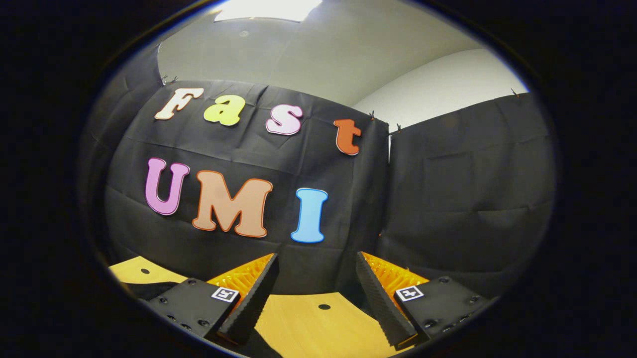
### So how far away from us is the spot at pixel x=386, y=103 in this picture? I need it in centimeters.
The depth is 181.7 centimeters.

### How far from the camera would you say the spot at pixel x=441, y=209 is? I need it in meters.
The depth is 0.684 meters.

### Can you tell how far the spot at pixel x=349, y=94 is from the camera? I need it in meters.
It's roughly 2.361 meters from the lens.

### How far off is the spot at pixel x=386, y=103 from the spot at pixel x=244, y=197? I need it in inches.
Somewhere around 90.1 inches.

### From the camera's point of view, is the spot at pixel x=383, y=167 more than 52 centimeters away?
yes

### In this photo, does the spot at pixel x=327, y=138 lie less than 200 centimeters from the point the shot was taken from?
yes

